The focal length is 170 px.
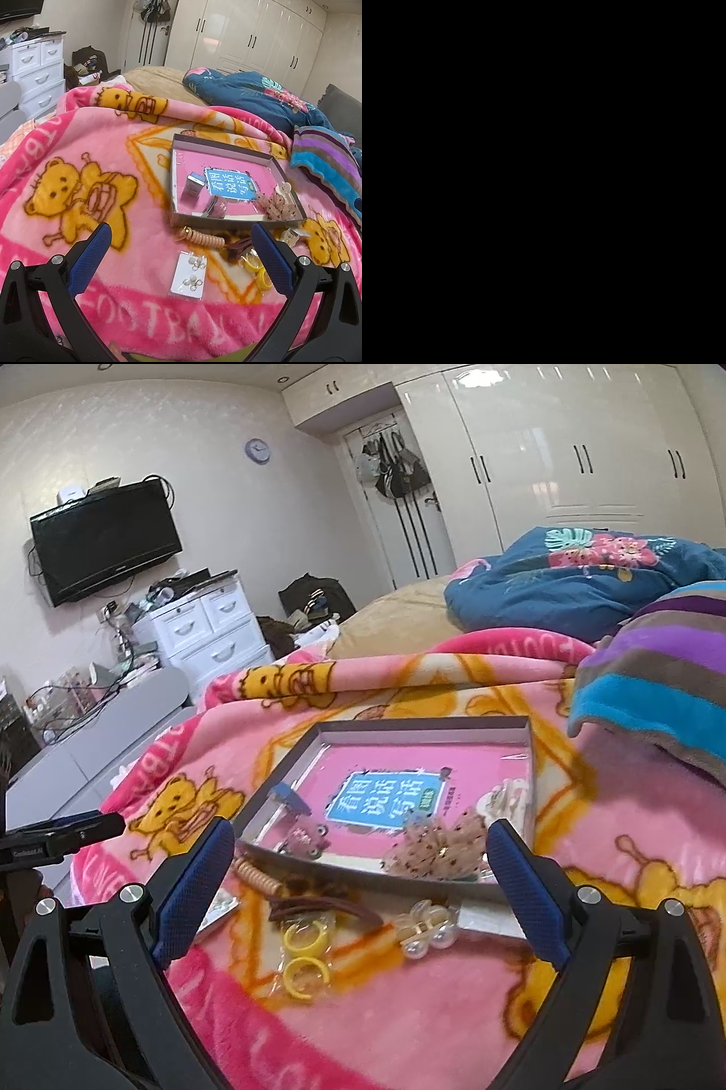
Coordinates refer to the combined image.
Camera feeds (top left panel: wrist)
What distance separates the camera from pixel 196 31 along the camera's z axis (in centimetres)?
180.2

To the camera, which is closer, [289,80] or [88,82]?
[88,82]

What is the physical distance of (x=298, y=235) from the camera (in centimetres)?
27.5

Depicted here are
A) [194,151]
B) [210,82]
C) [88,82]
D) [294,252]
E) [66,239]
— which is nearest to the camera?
[66,239]

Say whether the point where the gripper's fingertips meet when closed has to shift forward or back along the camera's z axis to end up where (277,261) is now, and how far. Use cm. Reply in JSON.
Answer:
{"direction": "back", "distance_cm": 5.8}

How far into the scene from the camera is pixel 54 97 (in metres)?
0.99

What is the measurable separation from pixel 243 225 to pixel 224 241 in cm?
4.8

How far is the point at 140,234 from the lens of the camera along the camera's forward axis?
248 mm

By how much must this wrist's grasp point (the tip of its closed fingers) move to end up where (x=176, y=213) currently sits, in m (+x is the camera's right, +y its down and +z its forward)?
(-0.005, 0.015, 0.118)

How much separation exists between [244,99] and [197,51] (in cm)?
213.6

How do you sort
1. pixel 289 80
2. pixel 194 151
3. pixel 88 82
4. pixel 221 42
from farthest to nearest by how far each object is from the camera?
pixel 289 80 → pixel 221 42 → pixel 88 82 → pixel 194 151

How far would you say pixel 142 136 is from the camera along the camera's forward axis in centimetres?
43.0

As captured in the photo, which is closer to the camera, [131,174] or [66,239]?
[66,239]

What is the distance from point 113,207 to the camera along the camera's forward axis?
0.27m

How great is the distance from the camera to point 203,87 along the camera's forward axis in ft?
2.55

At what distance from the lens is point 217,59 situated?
2.10 meters

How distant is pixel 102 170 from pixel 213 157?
0.897 feet

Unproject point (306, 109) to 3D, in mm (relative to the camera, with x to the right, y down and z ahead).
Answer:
(562, -316, 565)

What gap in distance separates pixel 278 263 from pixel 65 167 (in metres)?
0.37

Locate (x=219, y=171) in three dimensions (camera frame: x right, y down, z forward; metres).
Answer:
(0.093, -0.023, 0.402)

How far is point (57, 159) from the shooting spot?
29.6 cm

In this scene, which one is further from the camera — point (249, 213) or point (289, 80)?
point (289, 80)

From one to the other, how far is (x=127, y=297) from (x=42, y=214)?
19.0cm

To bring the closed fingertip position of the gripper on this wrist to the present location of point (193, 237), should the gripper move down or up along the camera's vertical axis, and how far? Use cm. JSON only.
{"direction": "down", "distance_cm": 5.2}

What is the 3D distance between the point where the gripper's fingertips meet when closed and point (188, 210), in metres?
0.17

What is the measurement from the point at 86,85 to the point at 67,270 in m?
1.76

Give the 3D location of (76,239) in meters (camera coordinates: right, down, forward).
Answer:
(-0.155, 0.088, 0.209)
